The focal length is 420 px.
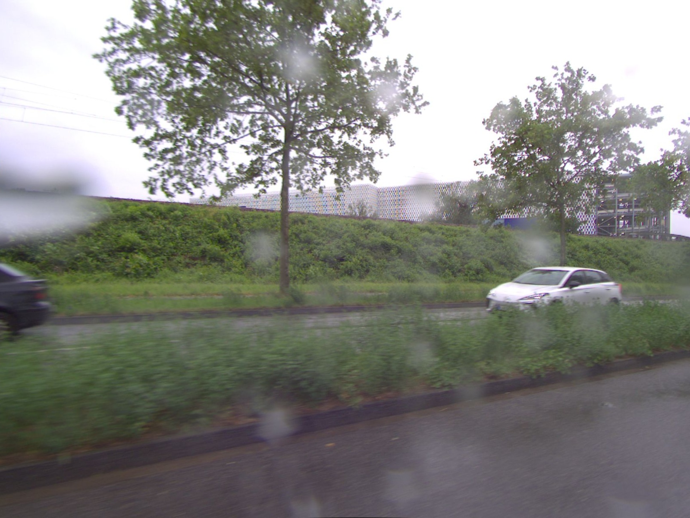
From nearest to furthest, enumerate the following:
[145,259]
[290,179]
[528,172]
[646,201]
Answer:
[290,179] < [528,172] < [145,259] < [646,201]

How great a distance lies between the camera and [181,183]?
1331 centimetres

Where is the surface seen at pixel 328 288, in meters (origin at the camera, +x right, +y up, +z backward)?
(-0.54, -0.95, -14.49)

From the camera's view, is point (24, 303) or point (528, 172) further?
point (528, 172)

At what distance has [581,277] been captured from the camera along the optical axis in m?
11.5

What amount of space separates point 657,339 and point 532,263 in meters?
35.5

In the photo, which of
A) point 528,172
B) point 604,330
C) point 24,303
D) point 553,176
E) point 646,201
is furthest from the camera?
point 646,201

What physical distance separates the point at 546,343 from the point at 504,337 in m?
0.77

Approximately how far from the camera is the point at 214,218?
30.1m

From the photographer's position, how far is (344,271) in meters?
28.7

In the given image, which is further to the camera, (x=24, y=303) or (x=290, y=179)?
(x=290, y=179)

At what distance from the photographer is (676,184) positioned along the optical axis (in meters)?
29.3

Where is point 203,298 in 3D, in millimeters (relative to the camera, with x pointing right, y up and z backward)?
(-3869, -1030, -11777)

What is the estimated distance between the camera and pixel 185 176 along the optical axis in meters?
13.9

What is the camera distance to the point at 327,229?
1351 inches

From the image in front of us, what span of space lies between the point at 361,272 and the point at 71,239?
58.4 ft

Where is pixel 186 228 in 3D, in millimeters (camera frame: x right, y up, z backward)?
(-10575, 1940, -28782)

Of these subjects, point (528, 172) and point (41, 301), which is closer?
point (41, 301)

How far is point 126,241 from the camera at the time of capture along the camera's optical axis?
25.7 metres

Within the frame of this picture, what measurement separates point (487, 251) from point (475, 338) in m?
35.7

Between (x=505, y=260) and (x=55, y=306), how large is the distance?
120ft

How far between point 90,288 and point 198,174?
700cm

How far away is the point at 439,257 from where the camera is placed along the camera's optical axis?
3470cm
